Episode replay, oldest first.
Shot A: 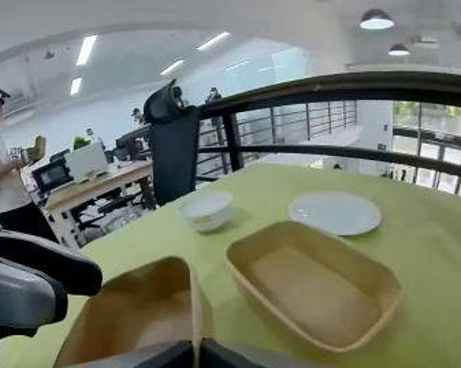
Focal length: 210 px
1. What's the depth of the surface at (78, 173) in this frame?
around 127.3 cm
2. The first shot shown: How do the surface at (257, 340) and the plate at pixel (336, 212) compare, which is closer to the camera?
the surface at (257, 340)
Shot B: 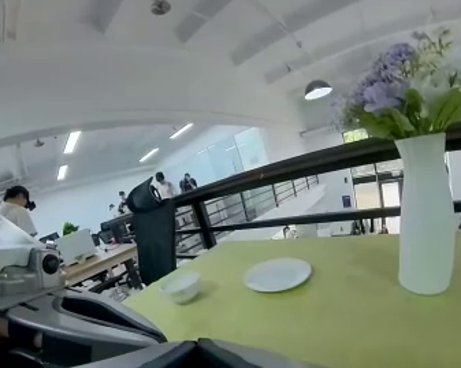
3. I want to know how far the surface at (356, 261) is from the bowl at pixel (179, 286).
around 39.2 cm
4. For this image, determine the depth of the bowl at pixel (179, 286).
around 40.6 cm
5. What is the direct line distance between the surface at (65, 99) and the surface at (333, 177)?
around 591.9 cm
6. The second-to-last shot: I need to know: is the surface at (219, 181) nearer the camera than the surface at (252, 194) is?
no
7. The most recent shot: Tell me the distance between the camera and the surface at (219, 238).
around 113.9 cm
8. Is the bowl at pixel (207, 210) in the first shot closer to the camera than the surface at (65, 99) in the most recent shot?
yes
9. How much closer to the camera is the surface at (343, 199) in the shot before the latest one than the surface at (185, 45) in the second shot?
301.3 cm
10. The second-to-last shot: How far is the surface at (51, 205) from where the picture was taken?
around 94.6 cm
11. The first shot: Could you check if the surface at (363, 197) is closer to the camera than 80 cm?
yes
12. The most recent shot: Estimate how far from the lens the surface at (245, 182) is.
around 87.0 cm
